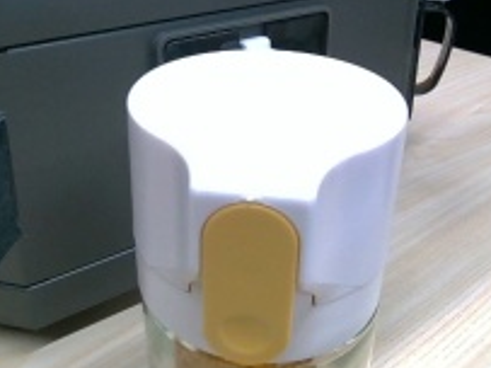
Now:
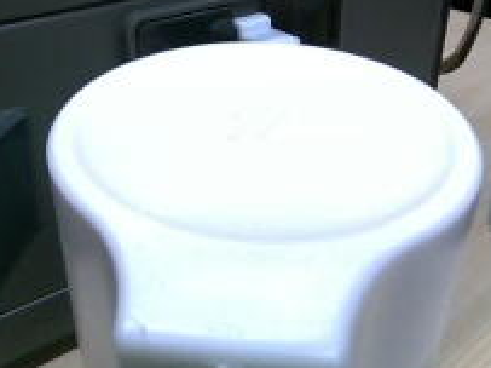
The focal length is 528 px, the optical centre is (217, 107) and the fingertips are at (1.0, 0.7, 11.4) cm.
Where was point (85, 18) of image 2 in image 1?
[125, 36]
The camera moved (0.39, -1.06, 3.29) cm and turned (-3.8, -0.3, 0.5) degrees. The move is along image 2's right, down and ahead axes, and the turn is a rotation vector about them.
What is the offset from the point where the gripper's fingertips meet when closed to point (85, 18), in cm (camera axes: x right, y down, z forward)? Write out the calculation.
Same point in image 1: (125, 36)
Lens distortion: small
Without the rotation = (125, 36) rotated by (3.8, 0.3, -0.5) degrees = (126, 1)
Parallax in x = 126 - 85 = 41 px
Pixels from centre = 126 - 217 = -91 px
Depth = (focal length * move right - pixels from centre * move ahead) / parallax = (528 * 0.39 - (-91) * 3.29) / 41 = (205.92 - (-299.39)) / 41 = 505.31 / 41 = 12.3 cm
Right of the camera = (x - centre x) * depth / focal length = (85 - 217) * 12.3 / 528 = -3.1 cm
Down from the camera = (y - centre y) * depth / focal length = (18 - 107) * 12.3 / 528 = -2.1 cm
From the fingertips = (right, down, depth) - fingertips = (-3.1, -2.1, 12.3) - (1.0, 0.7, 11.4) = (-4.1, -2.8, 0.9) cm
Between the fingers? no
